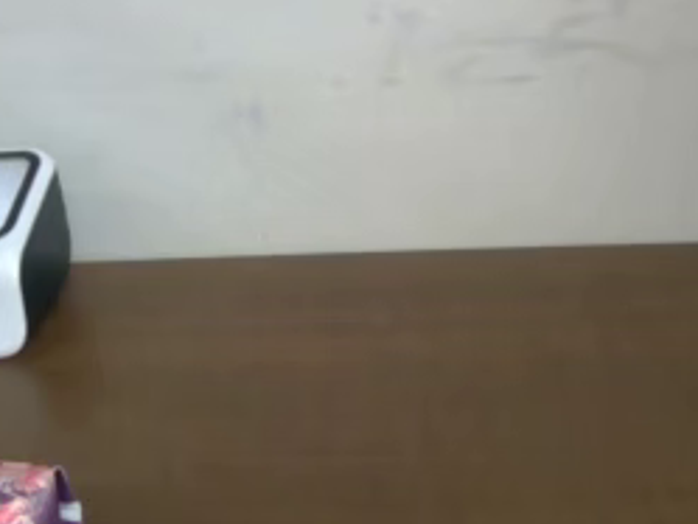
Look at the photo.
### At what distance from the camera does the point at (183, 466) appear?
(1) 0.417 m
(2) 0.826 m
(1)

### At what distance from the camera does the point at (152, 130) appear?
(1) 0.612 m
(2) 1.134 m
(1)

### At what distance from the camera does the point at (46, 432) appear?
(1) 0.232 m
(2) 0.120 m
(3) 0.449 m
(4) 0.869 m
(3)

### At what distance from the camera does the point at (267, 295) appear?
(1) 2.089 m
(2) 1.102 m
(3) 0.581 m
(3)

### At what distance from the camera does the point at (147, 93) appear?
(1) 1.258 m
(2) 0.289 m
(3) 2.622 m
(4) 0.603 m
(4)

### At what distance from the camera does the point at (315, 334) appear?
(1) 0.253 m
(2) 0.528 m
(2)

